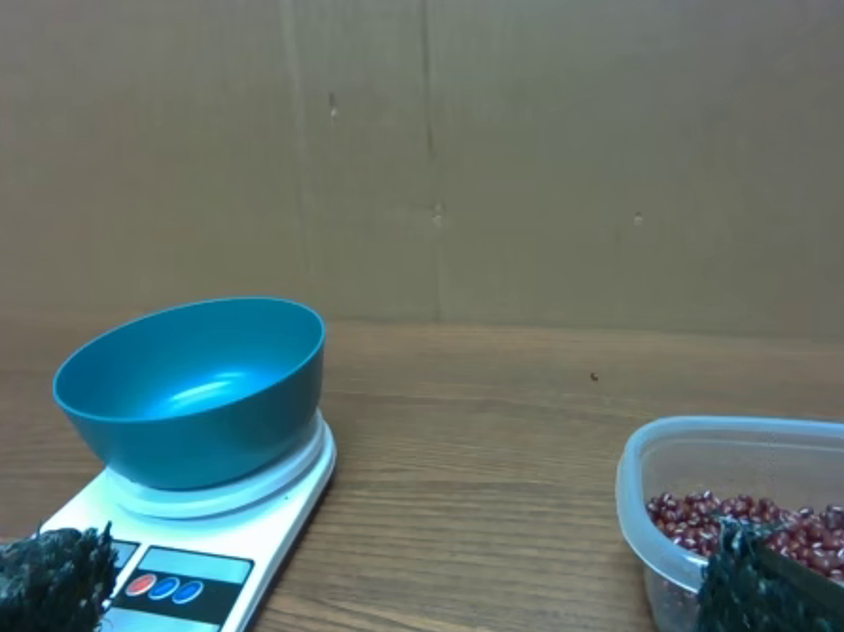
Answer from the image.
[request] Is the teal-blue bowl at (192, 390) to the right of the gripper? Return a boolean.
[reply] false
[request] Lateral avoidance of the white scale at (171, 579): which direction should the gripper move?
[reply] right
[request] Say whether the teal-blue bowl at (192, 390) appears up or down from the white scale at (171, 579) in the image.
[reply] up
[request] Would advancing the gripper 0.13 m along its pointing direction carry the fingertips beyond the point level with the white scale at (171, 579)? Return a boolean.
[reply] false
